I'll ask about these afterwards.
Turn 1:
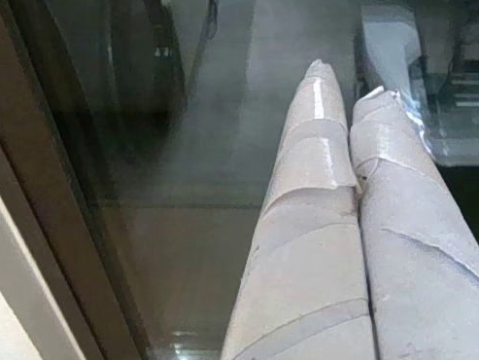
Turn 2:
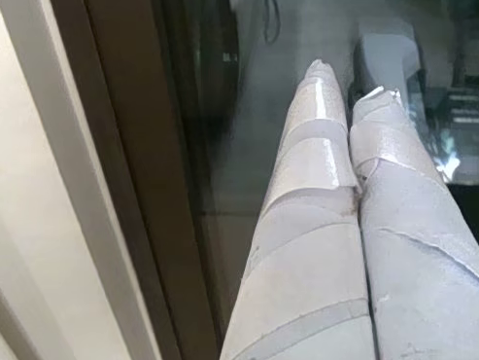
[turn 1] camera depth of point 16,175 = 812 mm
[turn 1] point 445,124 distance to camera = 725 mm
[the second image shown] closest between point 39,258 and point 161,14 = point 161,14
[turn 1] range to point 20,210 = 853 mm
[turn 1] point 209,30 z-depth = 672 mm
